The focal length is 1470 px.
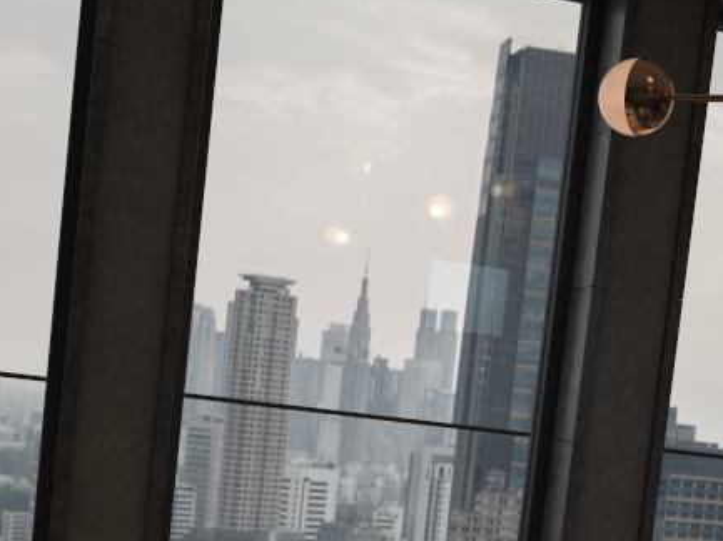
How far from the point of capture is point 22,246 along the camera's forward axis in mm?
5593

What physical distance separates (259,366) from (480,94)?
137cm

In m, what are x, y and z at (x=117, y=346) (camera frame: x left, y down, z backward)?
(0.87, 0.28, -5.37)

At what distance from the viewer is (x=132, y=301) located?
5.39 meters

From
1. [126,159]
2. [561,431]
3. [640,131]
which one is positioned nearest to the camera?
[640,131]

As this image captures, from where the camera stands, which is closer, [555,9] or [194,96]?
[194,96]

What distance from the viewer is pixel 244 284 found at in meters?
5.74

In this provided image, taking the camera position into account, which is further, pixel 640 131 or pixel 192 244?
pixel 192 244

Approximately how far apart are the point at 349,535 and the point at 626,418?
3.89ft

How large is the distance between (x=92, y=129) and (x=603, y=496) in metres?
2.32

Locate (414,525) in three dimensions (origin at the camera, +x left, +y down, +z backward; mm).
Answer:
(-207, 1003, -5808)

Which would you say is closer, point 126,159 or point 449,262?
point 126,159

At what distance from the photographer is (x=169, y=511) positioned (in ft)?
18.3

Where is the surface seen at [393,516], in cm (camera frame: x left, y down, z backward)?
(-12, 97, -579)

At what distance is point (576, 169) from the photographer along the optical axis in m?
5.99

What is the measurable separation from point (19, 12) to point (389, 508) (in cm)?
226

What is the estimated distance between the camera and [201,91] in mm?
5457

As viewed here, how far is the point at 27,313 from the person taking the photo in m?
5.58

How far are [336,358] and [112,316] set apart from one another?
0.90 m

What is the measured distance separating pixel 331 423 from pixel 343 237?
714 millimetres

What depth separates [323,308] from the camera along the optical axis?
5.79 metres

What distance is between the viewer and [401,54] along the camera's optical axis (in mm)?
5919

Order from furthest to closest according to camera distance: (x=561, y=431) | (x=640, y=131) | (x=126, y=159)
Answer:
(x=561, y=431) > (x=126, y=159) > (x=640, y=131)
